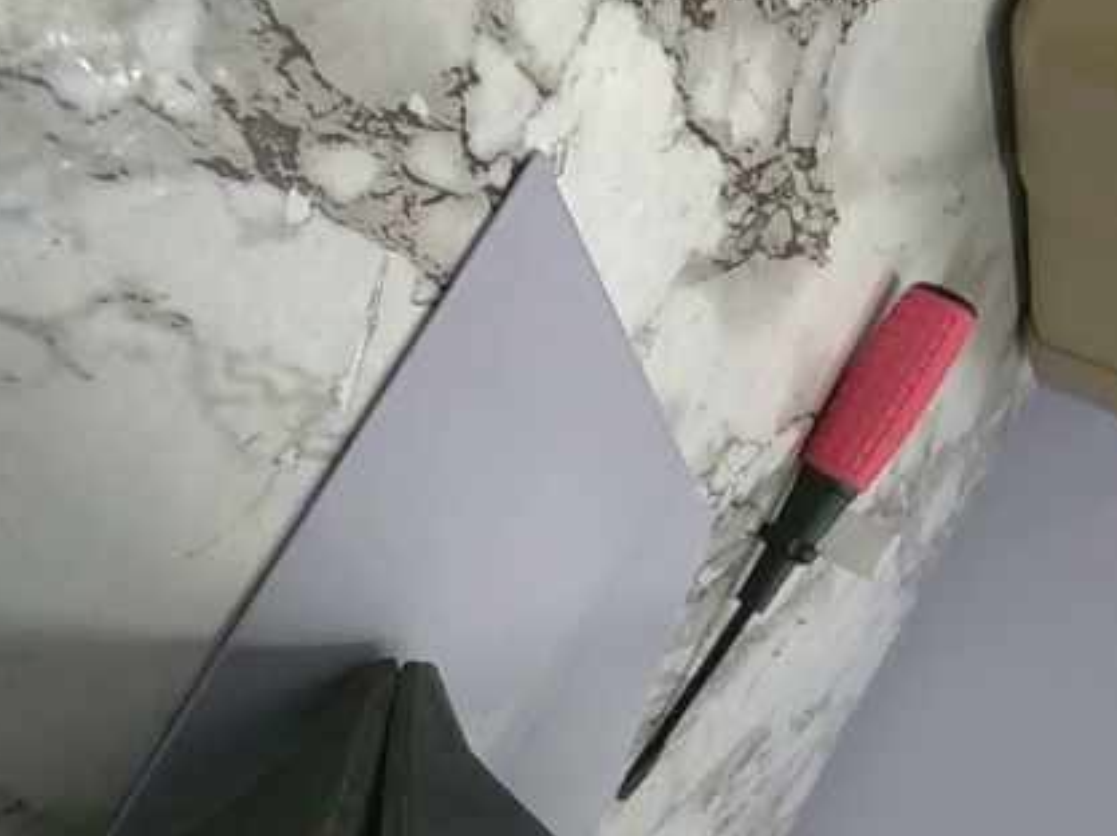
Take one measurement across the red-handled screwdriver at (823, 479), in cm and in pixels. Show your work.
Real size ≈ 15.7 cm
Edges: (622, 782), (948, 294)
Apparent size = √((948 − 622)² + (782 − 294)²) = 587 px
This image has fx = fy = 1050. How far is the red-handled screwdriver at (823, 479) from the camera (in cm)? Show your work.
Depth = focal length × real size / apparent size = 1050 × 15.7 / 587 = 28.1 cm
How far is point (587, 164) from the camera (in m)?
0.14
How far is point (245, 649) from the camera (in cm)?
12.3
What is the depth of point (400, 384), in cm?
12.4
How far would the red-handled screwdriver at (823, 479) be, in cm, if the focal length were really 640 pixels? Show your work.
Depth = focal length × real size / apparent size = 640 × 15.7 / 587 = 17.1 cm
